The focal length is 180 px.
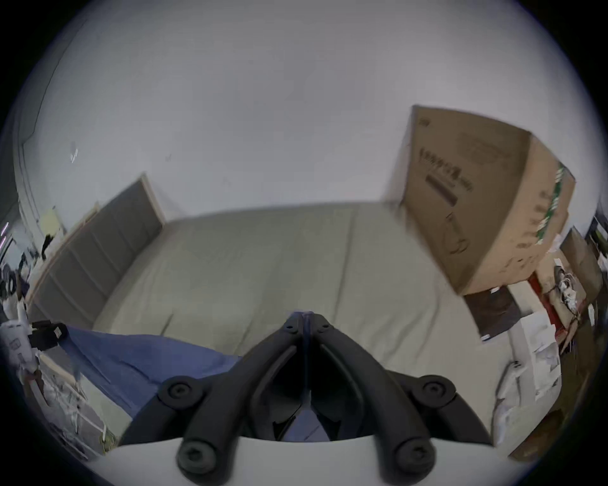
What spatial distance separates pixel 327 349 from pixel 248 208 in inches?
37.94

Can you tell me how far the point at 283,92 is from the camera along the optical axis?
57.8cm

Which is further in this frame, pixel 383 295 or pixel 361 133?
pixel 361 133

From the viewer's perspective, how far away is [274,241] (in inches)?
27.76

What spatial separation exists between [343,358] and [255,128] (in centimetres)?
87.2

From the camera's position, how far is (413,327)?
1.242 feet

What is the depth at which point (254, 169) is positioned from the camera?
82.0 cm

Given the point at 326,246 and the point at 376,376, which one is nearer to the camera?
the point at 376,376

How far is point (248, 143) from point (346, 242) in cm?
62.8

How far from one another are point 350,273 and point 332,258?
3.42 inches

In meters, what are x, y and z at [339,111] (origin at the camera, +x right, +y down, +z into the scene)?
(0.150, -0.555, 0.624)

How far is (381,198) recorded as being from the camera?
0.875 m

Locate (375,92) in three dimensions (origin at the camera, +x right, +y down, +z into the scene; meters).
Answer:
(0.302, -0.634, 0.543)

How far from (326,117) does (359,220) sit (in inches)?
18.62

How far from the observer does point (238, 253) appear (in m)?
0.674

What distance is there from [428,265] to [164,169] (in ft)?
4.546

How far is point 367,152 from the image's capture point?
732 mm

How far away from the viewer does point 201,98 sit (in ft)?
1.868

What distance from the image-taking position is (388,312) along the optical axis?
42.4 centimetres

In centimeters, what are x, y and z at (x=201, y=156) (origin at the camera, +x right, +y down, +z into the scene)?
(-52.9, -45.0, 76.7)

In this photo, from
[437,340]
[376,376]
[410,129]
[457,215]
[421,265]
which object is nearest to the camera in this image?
[376,376]

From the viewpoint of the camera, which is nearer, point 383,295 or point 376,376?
point 376,376

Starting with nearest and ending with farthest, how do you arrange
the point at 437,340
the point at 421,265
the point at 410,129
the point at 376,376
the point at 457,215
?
the point at 376,376 < the point at 437,340 < the point at 457,215 < the point at 421,265 < the point at 410,129
